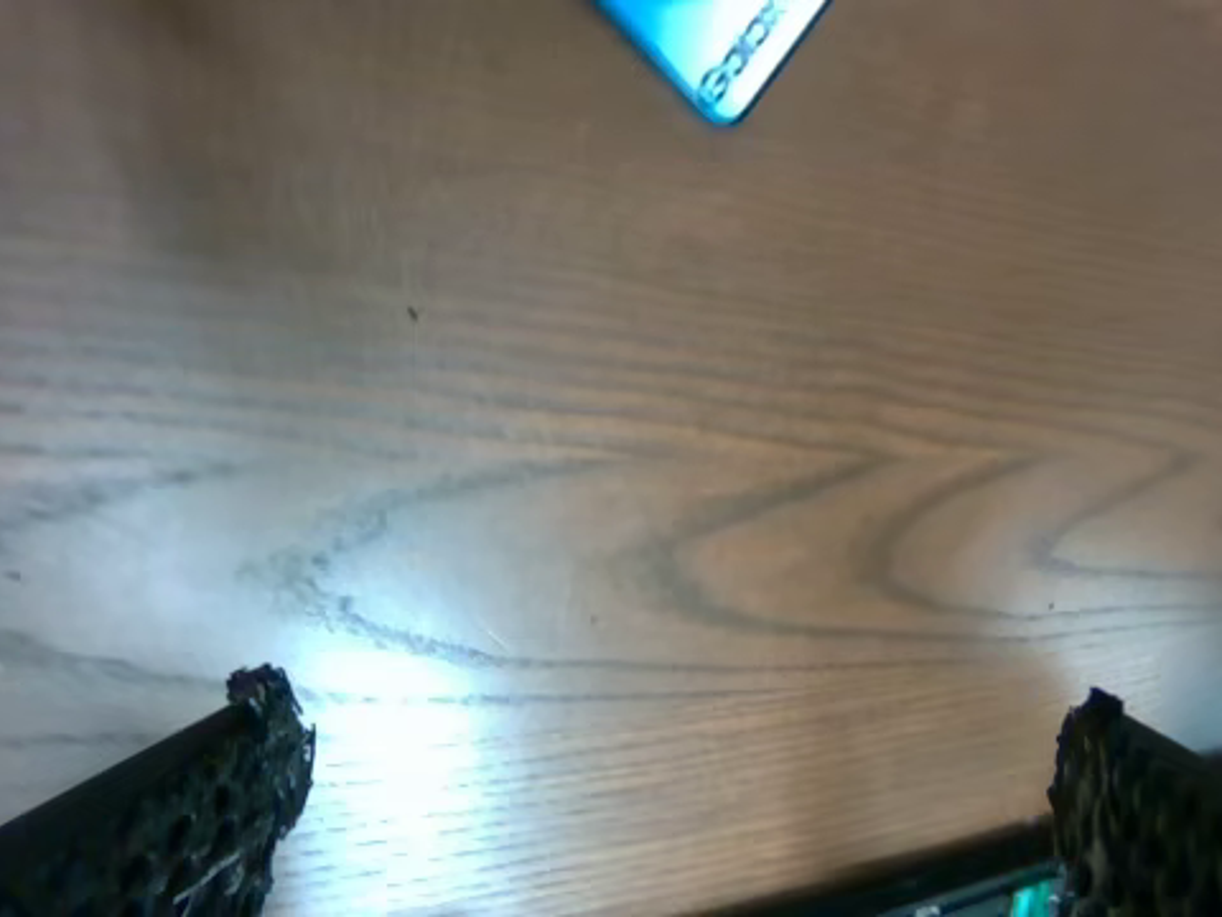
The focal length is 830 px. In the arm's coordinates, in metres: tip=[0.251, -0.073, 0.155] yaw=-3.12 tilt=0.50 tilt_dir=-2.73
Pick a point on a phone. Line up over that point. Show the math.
Phone: at (719, 42)
Spot straight below the gripper: (416, 438)
Gap right in the picture ≈ 0.088 m
Gap up in the picture ≈ 0.110 m
Picture right, in the arm's axes = (cos(yaw), sin(yaw)) = (cos(-3.12), sin(-3.12)) = (-1.000, -0.022)
Picture up, in the arm's axes = (-sin(yaw), cos(yaw)) = (0.022, -1.000)
Move = gap right × picture right + gap up × picture up = 0.088 × (-1.000, -0.022) + 0.110 × (0.022, -1.000) = (-0.086, -0.112) m
Target = tip + move = (0.251, -0.073) + (-0.086, -0.112) = (0.165, -0.185) m
Distance to move = √((-0.086)² + (-0.112)²) = 0.141 m
Lined up before the move (within 0.02 m)? 0.141 ≥ 0.02, so no
